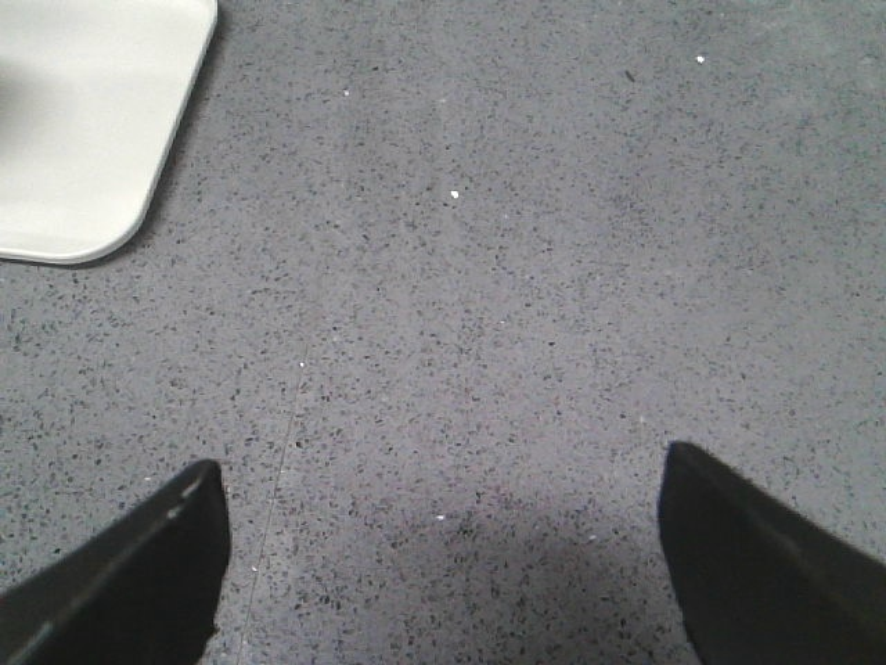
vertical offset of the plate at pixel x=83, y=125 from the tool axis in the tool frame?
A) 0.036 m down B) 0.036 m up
B) 0.036 m up
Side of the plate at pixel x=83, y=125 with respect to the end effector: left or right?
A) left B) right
A) left
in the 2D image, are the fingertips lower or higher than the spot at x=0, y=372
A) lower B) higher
A) lower
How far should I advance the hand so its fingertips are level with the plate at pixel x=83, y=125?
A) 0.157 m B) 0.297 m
B) 0.297 m
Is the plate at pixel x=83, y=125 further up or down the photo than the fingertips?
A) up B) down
A) up
